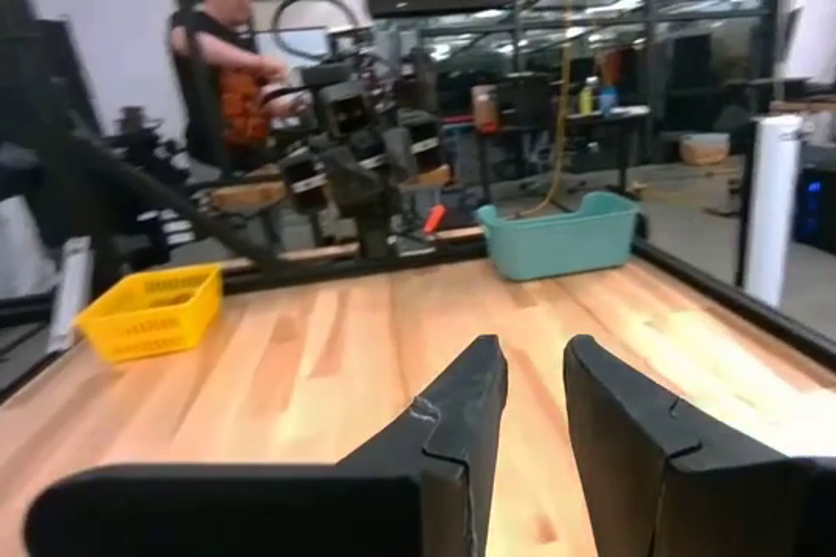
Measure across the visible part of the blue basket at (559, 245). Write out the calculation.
Real span: about 19.0 cm
Opposite edges: (488, 244), (633, 227)
Span in pixels = sqrt((633 - 488)^2 + (244 - 227)^2) = 146 px
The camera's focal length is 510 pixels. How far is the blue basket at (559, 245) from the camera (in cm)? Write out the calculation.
Distance from the camera = focal length * real span / span in pixels = 510 * 19.0 / 146 = 66.4 cm
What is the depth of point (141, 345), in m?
0.533
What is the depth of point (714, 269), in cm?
281.1
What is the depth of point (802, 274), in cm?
271.0
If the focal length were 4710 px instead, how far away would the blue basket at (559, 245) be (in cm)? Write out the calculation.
Distance from the camera = focal length * real span / span in pixels = 4710 * 19.0 / 146 = 612.9 cm
